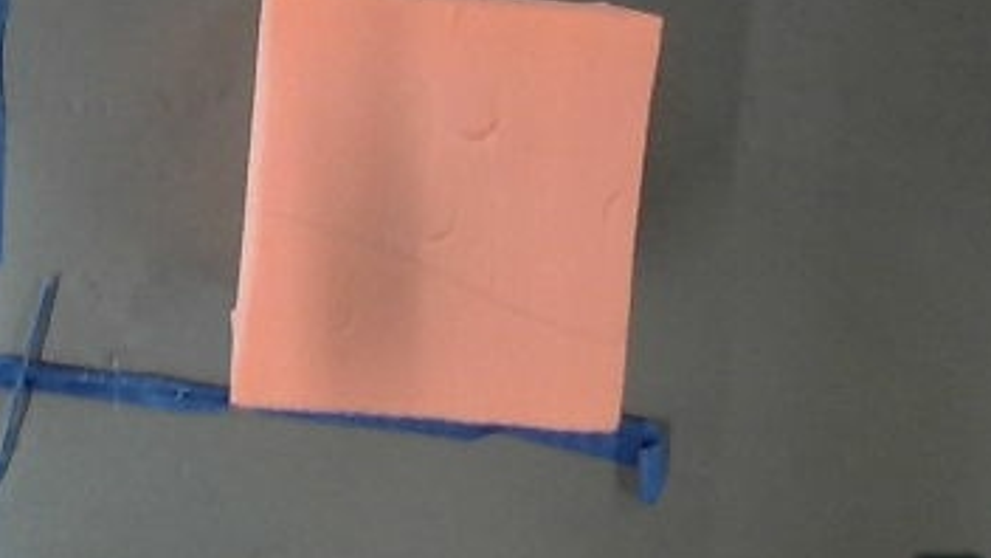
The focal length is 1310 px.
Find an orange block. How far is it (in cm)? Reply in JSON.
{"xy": [446, 139], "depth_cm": 18.9}
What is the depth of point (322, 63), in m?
0.186
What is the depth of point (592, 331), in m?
0.193
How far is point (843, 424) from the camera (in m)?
0.264
